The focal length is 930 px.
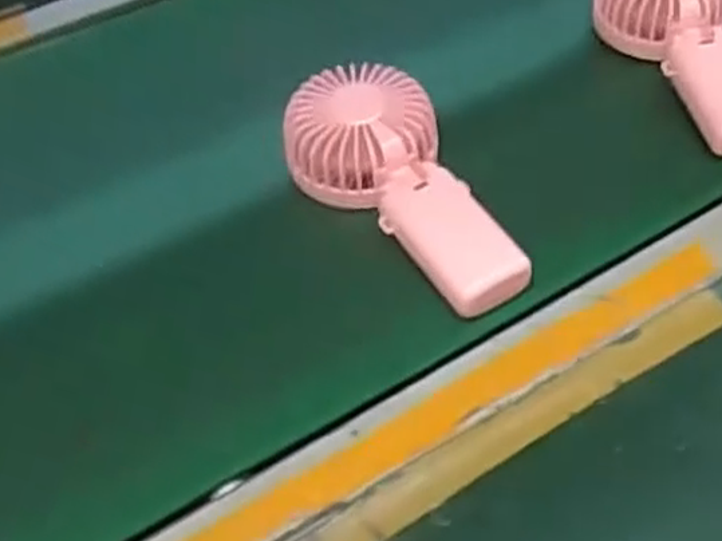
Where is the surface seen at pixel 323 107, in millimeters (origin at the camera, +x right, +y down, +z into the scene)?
(-21, -91, 525)

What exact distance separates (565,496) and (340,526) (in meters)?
0.097

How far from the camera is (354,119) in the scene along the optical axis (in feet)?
1.706

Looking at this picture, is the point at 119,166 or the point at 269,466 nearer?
the point at 269,466

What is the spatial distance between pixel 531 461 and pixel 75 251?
0.350 m

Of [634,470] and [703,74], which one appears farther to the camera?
[703,74]

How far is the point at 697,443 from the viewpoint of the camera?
407mm

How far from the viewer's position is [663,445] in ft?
1.335

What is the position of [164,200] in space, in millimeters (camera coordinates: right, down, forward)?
(-134, -48, 651)

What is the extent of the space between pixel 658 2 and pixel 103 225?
392 mm

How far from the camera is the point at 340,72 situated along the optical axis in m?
0.548

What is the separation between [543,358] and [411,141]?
5.96 inches

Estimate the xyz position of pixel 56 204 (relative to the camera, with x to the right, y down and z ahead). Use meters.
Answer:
(-0.197, -0.043, 0.628)

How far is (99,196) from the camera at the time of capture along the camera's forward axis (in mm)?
641

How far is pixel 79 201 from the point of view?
2.085ft

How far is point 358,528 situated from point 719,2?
0.418m

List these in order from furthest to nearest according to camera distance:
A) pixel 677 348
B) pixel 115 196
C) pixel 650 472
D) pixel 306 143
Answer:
pixel 115 196 > pixel 306 143 > pixel 677 348 > pixel 650 472

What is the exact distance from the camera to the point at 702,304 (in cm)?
45.5

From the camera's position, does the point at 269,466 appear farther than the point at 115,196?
No

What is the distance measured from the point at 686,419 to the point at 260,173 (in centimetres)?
36.3

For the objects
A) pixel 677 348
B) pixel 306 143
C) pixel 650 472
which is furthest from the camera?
pixel 306 143

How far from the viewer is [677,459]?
15.81 inches

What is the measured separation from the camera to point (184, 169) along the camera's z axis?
26.16 inches
